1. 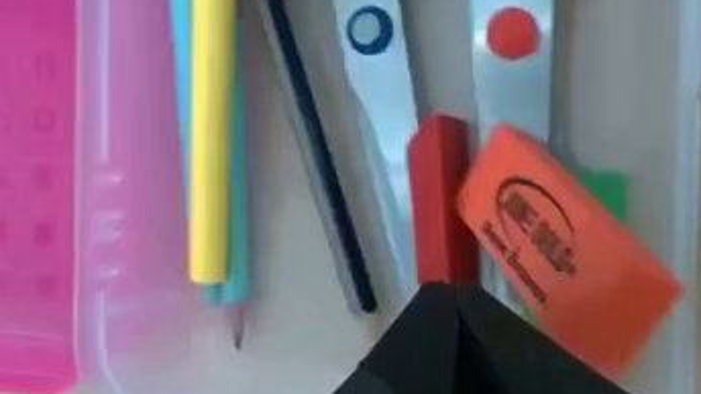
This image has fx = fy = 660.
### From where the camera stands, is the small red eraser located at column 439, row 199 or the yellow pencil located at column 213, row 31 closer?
The small red eraser is nearer.

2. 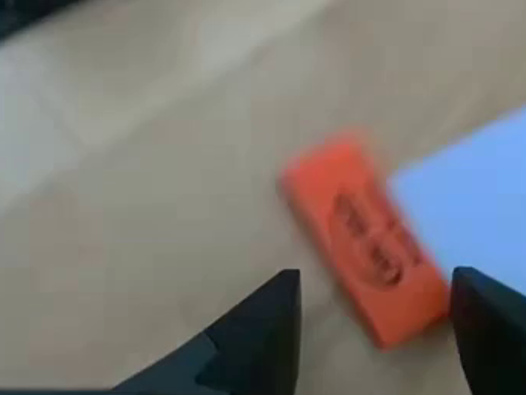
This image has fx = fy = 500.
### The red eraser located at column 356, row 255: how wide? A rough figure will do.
roughly 2 centimeters

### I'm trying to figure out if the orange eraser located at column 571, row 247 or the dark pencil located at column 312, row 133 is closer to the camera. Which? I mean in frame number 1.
That would be the orange eraser.

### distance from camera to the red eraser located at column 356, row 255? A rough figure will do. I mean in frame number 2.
Roughly 11 centimeters.

